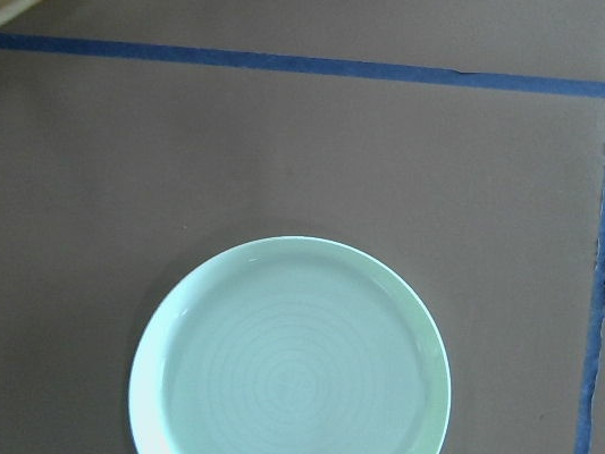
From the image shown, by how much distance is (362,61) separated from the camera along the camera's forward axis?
1.068ft

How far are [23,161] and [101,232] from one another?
2.55 inches

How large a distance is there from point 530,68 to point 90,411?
13.69 inches

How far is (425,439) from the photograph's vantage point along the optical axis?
0.323 metres

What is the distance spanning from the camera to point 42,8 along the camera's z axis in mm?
329

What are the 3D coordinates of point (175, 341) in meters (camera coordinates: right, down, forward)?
(-0.078, 0.070, 0.327)

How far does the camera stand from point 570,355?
12.81 inches

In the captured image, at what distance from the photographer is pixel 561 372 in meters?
0.325

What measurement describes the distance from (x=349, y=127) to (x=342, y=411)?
17.6cm

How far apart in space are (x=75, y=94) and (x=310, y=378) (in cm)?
22.8

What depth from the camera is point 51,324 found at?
332 mm

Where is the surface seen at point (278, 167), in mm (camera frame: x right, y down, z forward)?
(-15, -37, 328)

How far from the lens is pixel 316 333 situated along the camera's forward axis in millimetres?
326

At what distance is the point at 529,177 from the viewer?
1.066 ft

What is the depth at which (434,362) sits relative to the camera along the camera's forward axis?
1.060ft

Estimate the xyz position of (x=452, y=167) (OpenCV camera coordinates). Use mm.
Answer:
(93, -37, 326)

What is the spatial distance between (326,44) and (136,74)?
0.118 metres

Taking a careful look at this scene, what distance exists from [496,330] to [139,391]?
0.223 m
